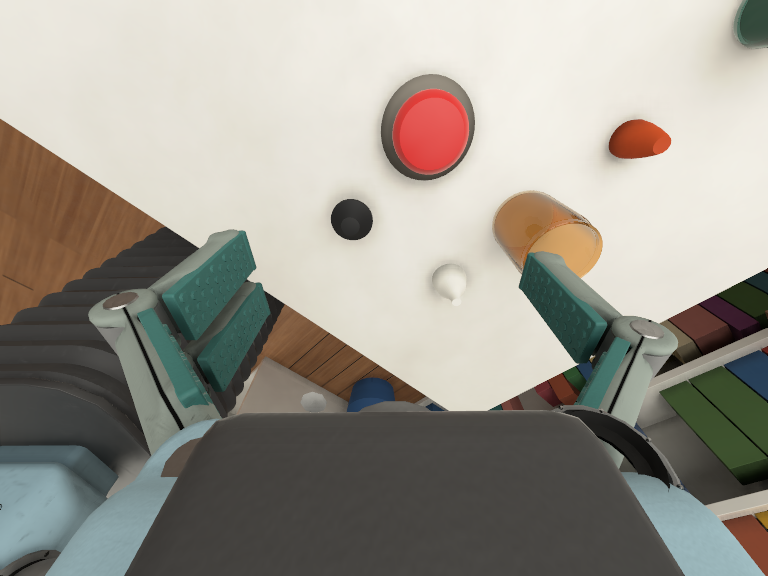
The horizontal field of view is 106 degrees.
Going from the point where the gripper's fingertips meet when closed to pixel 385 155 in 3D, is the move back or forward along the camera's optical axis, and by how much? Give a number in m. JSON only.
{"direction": "forward", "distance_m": 0.248}

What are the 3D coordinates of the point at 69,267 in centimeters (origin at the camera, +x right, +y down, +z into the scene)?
(-167.8, -10.9, 153.7)

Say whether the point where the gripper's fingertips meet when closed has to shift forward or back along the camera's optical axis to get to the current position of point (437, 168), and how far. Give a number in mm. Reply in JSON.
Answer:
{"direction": "forward", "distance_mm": 209}

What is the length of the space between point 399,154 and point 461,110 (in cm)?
7.9

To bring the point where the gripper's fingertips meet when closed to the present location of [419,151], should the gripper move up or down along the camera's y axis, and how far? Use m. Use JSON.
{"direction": "up", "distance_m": 0.149}

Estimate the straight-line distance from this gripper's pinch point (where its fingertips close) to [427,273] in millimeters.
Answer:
355

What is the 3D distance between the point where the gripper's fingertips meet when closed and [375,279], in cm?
35.6

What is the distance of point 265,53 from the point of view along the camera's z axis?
323 millimetres

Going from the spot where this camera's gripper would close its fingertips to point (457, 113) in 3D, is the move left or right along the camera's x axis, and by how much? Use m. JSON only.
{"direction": "right", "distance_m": 0.076}

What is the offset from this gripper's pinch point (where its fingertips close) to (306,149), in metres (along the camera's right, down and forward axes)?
(-0.104, -0.174, 0.245)

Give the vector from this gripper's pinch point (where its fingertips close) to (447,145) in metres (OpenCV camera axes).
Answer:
(0.069, -0.154, 0.194)

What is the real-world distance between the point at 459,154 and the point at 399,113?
0.08 m

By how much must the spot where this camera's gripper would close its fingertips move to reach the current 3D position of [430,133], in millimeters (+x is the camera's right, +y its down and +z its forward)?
(49, -164, 186)

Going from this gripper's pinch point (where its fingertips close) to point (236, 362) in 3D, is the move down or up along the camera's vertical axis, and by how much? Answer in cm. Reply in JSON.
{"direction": "down", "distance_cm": 3.7}

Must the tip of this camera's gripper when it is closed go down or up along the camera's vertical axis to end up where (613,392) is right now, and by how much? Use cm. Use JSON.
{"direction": "down", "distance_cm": 3.2}

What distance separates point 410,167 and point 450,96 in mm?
81

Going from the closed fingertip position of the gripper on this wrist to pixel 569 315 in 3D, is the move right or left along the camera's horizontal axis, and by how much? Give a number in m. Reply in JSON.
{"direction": "right", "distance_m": 0.061}

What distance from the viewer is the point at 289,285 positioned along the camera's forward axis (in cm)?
49.6

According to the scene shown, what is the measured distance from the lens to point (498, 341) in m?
0.56

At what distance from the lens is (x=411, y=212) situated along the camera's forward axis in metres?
0.42
